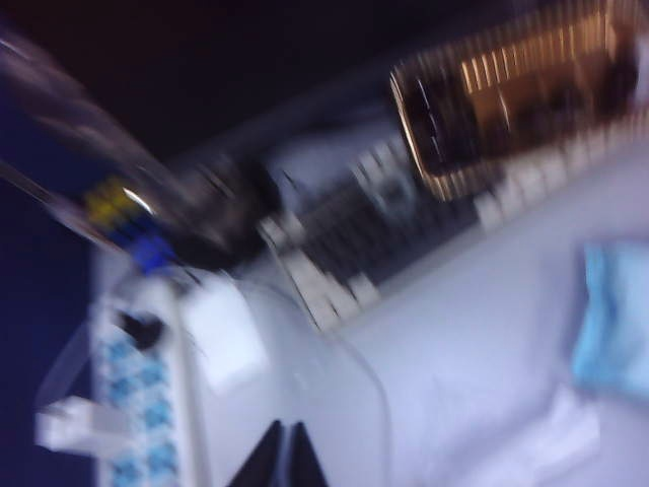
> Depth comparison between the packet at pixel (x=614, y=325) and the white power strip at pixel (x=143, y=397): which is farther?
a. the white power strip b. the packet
a.
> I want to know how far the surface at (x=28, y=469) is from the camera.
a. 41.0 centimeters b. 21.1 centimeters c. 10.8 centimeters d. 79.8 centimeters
a.
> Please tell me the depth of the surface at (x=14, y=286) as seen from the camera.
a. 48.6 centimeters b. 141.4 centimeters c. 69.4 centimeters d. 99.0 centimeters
a.
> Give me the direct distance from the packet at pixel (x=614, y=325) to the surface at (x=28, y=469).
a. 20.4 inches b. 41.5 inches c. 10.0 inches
a.
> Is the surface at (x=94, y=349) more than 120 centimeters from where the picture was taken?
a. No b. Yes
a.
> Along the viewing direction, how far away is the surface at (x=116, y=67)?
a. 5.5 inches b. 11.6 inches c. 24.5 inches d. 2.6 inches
b.
